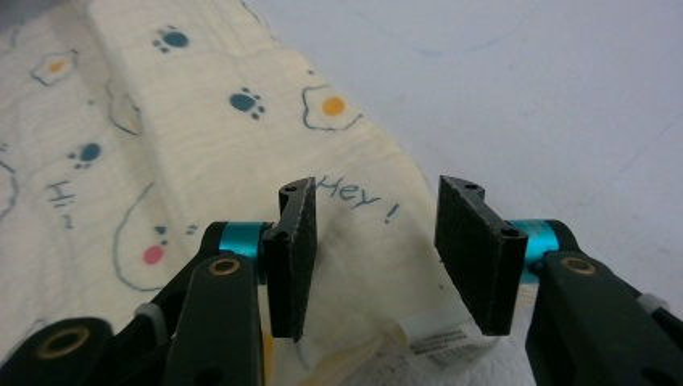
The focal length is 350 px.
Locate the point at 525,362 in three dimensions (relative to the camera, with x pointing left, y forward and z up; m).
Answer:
(-0.056, 0.106, -0.052)

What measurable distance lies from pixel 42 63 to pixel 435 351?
0.279 metres

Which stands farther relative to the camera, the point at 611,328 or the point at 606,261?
the point at 606,261

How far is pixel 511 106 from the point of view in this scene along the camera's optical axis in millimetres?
143

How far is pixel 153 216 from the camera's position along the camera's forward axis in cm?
15.5

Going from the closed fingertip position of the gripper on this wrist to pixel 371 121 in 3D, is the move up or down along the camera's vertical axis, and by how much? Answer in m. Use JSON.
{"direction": "up", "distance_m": 0.036}

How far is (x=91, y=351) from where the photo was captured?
0.048 m

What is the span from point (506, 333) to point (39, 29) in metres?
0.323

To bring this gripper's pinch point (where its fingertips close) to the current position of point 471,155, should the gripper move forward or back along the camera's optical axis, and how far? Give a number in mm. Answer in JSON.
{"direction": "forward", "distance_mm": 25}

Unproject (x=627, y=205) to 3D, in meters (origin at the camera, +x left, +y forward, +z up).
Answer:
(-0.098, 0.119, -0.004)

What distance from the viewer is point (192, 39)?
6.99 inches

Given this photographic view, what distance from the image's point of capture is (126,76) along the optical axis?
0.170 m

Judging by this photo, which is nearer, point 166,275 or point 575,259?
point 575,259

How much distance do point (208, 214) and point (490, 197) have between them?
4.03 inches

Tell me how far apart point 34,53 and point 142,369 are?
0.269 m

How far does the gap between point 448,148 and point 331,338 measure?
87mm

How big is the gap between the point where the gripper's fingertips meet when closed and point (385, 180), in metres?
0.016

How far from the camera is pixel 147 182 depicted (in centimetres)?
16.4

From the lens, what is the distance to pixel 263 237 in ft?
0.240

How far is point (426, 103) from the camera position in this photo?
152 millimetres

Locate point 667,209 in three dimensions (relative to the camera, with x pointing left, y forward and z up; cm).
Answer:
(-10.9, 11.6, -0.6)

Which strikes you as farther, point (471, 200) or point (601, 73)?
point (601, 73)

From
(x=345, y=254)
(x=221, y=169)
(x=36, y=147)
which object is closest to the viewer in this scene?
(x=345, y=254)

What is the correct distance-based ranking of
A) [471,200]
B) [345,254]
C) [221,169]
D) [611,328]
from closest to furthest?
[611,328] < [471,200] < [345,254] < [221,169]

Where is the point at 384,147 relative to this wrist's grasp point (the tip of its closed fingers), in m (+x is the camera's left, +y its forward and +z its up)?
(-0.008, 0.020, 0.024)

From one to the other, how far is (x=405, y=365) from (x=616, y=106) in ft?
0.414

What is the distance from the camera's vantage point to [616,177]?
12.3 cm
